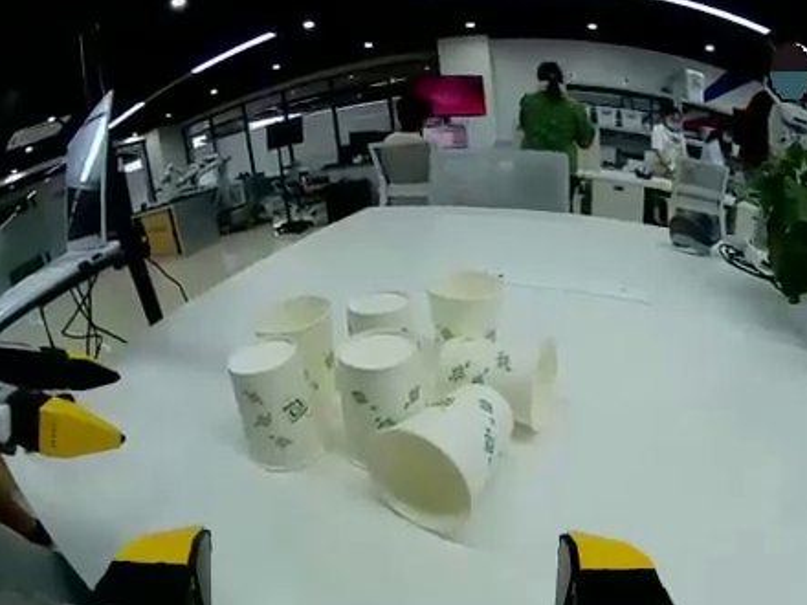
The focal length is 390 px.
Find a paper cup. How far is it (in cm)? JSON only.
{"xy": [266, 373], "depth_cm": 24.9}
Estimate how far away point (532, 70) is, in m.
3.528
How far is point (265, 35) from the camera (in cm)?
286.6
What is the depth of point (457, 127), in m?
2.632
